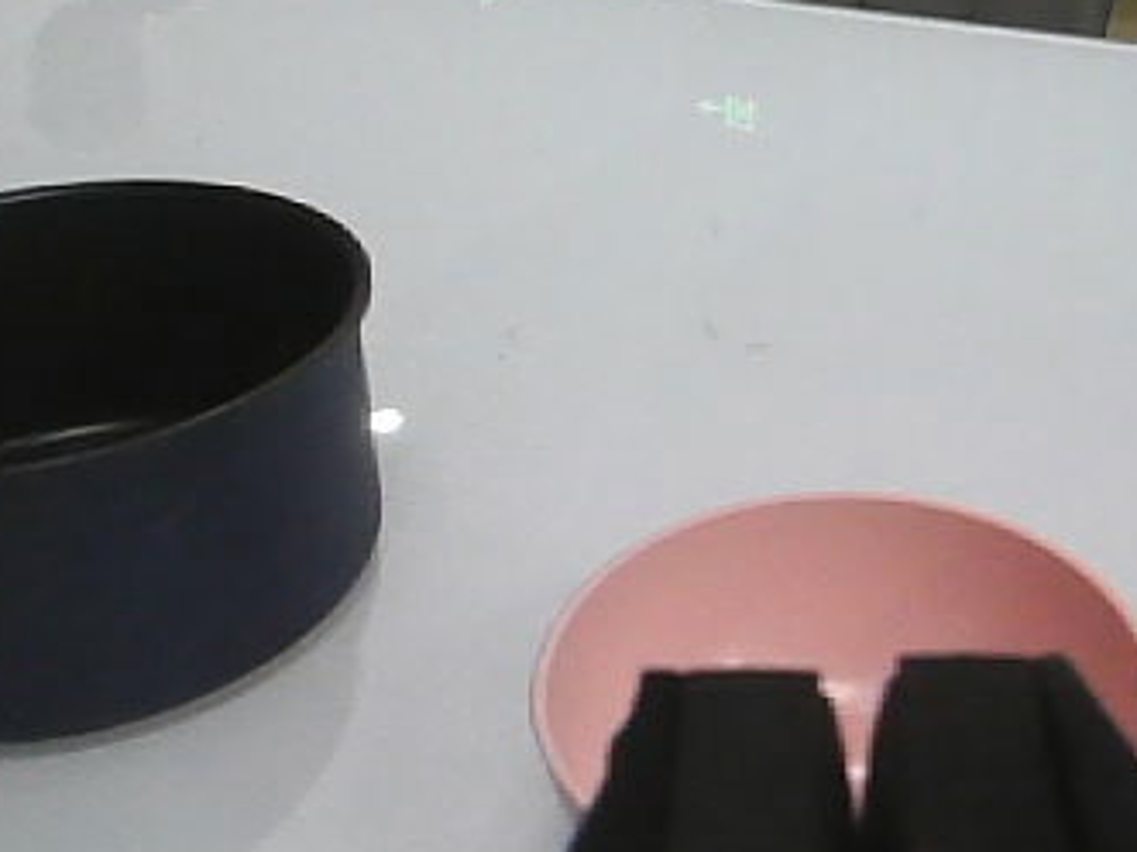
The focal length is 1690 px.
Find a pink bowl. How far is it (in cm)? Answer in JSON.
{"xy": [815, 582], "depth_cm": 42.9}
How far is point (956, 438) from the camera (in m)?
0.564
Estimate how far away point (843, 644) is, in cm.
42.6
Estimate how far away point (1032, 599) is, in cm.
41.9
